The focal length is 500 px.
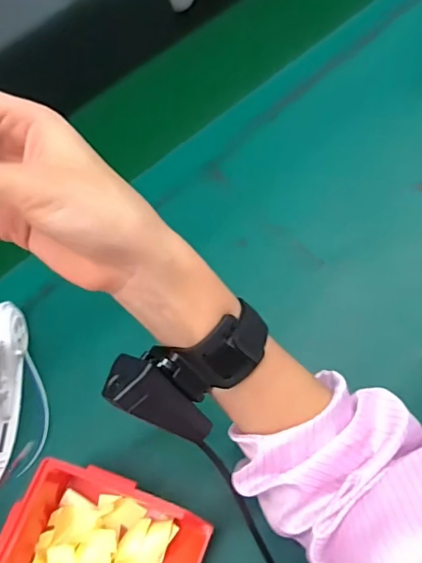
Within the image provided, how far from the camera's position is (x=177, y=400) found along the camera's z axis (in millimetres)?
295

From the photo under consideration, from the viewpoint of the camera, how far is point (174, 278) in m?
0.263

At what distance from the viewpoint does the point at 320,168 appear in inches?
22.98

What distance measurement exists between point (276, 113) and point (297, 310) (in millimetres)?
241

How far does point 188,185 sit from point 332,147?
0.179m

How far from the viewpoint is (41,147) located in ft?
0.795

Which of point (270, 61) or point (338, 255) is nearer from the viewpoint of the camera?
point (338, 255)

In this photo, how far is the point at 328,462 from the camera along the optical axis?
0.994 ft

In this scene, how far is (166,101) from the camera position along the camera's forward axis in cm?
72.3

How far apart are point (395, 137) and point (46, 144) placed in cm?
46.6

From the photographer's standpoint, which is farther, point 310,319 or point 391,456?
point 310,319

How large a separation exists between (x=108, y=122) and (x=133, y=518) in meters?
0.500

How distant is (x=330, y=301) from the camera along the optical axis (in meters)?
0.521

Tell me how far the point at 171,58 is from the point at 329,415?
568 mm

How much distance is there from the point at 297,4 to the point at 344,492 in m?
0.685

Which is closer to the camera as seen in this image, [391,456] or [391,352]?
[391,456]

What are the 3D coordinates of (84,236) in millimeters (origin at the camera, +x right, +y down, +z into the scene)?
(-59, -20, 234)

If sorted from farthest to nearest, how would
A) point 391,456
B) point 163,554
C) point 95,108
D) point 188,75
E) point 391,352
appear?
1. point 188,75
2. point 95,108
3. point 391,352
4. point 163,554
5. point 391,456

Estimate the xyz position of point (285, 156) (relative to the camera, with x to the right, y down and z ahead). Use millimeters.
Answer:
(84, -141, 587)

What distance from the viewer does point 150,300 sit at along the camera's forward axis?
0.893 ft

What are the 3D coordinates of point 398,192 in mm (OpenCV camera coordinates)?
(205, -96, 566)

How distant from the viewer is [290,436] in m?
0.299

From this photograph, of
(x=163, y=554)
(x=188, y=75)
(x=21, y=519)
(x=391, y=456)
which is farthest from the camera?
(x=188, y=75)
